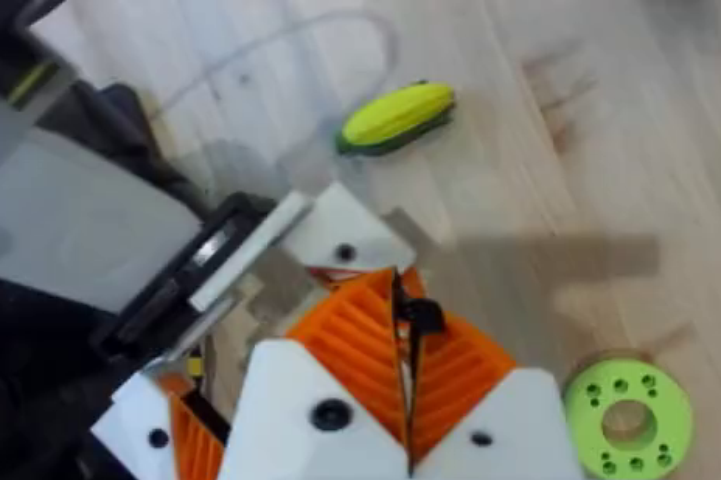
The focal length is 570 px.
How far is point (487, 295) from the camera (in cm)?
42.9
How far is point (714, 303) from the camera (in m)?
0.408
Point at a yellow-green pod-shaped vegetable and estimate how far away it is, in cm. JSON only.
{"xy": [395, 115], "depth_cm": 40.1}
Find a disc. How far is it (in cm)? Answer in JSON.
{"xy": [626, 420], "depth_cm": 41.9}
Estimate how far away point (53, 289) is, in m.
0.229
